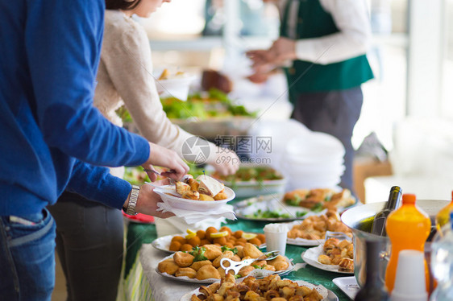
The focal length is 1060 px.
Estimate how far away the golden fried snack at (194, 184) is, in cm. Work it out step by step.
Edges: (193, 178), (193, 190)
Real size ≈ 2.9 cm
Size in pixels = 190 - 178 = 12 px
Distance from the camera = focal length · real size / size in pixels = 1060 · 2.9 / 12 = 256.2 cm
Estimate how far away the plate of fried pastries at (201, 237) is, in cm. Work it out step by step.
Edges: (152, 242), (264, 236)
Real size ≈ 29.2 cm
Size in pixels = √((264 - 152)² + (242 - 236)²) = 112 px
Distance from the camera = focal length · real size / size in pixels = 1060 · 29.2 / 112 = 276.4 cm
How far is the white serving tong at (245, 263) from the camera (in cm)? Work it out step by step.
Edges: (219, 263), (279, 255)
Real size ≈ 14.3 cm
Size in pixels = √((279 - 219)² + (263 - 255)²) = 61 px
Distance from the camera = focal length · real size / size in pixels = 1060 · 14.3 / 61 = 248.5 cm
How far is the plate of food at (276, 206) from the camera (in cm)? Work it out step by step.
Edges: (234, 211), (321, 211)
Real size ≈ 26.4 cm
Size in pixels = 321 - 234 = 87 px
Distance from the camera = focal length · real size / size in pixels = 1060 · 26.4 / 87 = 321.7 cm
